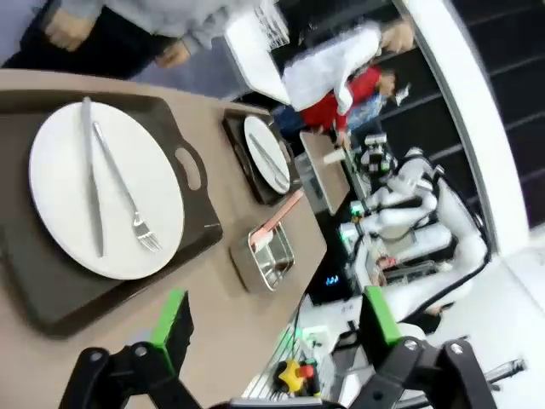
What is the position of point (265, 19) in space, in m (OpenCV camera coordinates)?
(-0.038, -1.149, 1.633)

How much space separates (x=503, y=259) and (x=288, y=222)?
13.896ft

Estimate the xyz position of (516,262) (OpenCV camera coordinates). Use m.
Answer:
(3.373, 0.726, 3.271)

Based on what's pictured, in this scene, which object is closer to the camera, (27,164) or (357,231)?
(27,164)

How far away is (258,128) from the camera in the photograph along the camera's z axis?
96.0 centimetres

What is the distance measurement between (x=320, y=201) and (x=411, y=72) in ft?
9.395

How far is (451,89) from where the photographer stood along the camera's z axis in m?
3.364

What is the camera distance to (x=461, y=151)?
12.080 feet

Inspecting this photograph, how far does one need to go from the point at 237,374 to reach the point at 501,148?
437.1cm

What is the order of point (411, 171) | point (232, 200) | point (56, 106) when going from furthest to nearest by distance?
point (411, 171) > point (232, 200) > point (56, 106)

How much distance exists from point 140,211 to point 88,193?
8.8cm

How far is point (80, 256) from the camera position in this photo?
11.71 inches

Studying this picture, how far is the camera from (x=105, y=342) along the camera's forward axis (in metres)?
0.303

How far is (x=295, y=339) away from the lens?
1007 millimetres

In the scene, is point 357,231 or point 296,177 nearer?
point 296,177

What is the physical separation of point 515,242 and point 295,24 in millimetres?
4560

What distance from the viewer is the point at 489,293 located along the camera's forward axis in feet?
10.124

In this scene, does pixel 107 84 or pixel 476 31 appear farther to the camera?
pixel 476 31

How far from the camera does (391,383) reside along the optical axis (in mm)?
78

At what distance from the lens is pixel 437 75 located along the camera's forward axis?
3.429 metres

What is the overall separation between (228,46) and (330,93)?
0.916 m

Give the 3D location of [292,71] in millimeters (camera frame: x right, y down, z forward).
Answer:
(129, -845, 1768)

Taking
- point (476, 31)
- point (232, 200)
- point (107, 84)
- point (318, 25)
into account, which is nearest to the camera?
point (107, 84)
